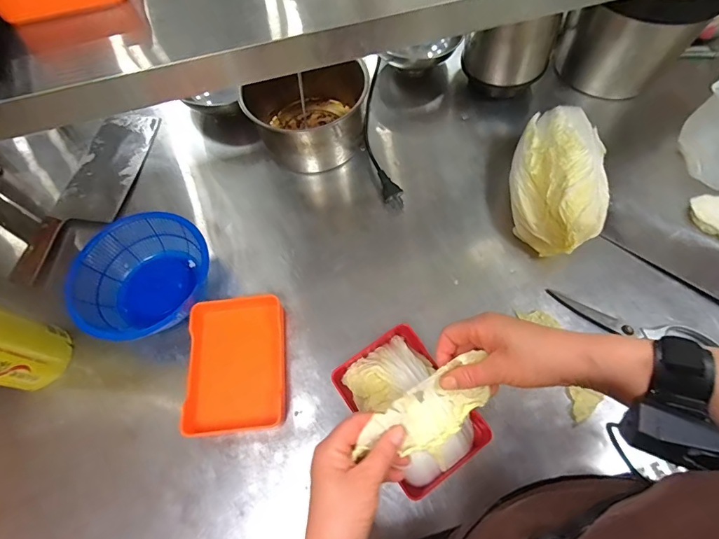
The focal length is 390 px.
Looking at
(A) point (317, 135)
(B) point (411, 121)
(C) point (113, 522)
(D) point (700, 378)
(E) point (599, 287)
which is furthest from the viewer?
(B) point (411, 121)

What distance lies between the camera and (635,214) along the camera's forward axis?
59.4cm

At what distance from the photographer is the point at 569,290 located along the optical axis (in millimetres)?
541

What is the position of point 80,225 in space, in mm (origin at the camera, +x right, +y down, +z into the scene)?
(-450, -72, 632)

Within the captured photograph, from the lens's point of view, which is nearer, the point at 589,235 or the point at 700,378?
the point at 700,378

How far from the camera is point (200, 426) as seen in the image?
18.47 inches

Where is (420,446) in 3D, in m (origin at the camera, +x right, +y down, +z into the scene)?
(0.056, 0.162, 0.360)

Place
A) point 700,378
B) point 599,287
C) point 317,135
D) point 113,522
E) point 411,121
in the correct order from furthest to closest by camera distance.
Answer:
point 411,121 → point 317,135 → point 599,287 → point 113,522 → point 700,378

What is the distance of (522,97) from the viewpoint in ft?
2.347

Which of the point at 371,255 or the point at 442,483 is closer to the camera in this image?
the point at 442,483

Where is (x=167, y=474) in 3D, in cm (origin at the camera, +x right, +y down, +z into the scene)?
(-22.8, 24.5, 46.8)

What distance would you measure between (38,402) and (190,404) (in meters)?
0.213

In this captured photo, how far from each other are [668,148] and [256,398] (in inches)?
29.99

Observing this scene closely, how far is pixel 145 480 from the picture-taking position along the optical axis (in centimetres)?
46.8

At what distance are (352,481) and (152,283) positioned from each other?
40.8cm

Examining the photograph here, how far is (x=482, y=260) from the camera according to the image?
565 millimetres

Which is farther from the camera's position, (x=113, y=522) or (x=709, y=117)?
(x=709, y=117)

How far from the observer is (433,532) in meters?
0.434

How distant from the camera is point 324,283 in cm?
56.9

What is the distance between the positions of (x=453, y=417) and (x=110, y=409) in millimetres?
429

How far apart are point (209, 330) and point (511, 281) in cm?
41.4

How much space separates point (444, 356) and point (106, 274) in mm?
479

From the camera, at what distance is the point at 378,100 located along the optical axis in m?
0.727
